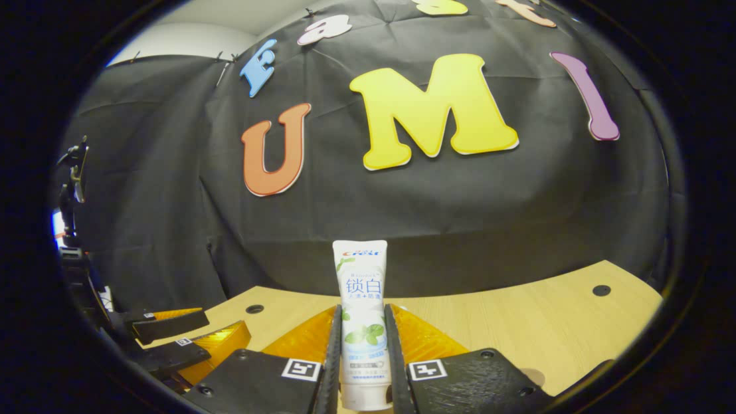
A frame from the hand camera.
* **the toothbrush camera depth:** can't see any toothbrush
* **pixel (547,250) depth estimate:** 346 mm
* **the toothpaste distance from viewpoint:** 113 mm
